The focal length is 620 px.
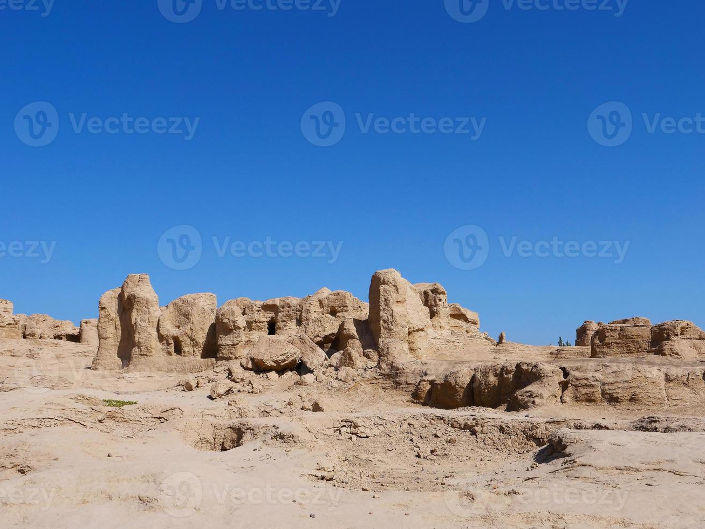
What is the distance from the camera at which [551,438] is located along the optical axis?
9.77 meters

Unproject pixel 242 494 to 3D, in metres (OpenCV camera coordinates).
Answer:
(-1.48, 3.10, 8.36)

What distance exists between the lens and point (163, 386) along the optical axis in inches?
783

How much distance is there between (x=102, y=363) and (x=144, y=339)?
2.14m

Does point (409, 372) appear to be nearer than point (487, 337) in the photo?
Yes

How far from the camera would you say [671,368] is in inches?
483

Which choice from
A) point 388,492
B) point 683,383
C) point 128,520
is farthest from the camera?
point 683,383

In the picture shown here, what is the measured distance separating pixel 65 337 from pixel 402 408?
964 inches

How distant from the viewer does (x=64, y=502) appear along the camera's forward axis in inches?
302

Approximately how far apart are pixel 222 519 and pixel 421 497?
8.52 ft

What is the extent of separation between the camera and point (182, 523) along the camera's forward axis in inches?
291

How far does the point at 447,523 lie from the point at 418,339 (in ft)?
39.6

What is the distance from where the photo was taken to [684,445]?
849 centimetres

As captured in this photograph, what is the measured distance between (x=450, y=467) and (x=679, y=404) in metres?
4.72

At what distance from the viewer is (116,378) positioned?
66.3 feet

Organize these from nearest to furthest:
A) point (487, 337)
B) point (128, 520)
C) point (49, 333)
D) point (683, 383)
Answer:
point (128, 520) → point (683, 383) → point (487, 337) → point (49, 333)

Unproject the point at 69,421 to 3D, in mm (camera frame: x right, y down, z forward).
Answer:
(-4877, 2703, 10742)

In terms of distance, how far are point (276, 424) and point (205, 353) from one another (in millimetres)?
11315

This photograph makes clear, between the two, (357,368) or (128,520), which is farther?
(357,368)

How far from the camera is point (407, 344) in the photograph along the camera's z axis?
18.9m

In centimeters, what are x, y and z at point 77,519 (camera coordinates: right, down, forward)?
(-322, 299, 730)

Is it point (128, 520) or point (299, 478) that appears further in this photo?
point (299, 478)

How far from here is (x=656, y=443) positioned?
865 cm
